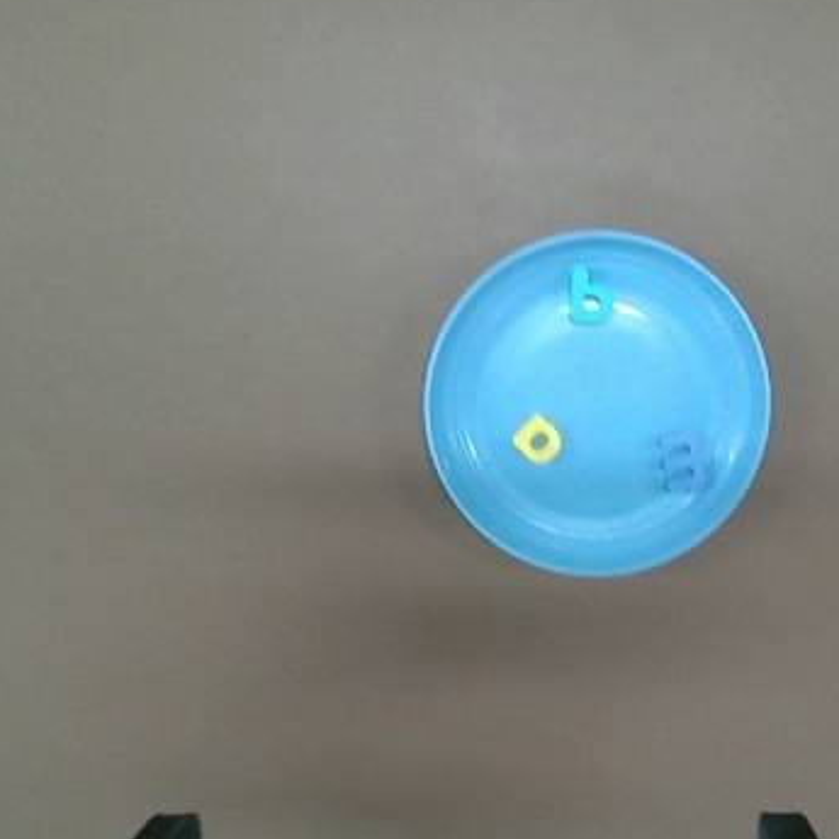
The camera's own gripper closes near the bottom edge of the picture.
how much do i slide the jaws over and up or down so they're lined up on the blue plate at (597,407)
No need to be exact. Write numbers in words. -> four centimetres right / seven centimetres up
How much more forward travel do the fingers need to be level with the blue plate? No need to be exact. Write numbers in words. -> forty centimetres
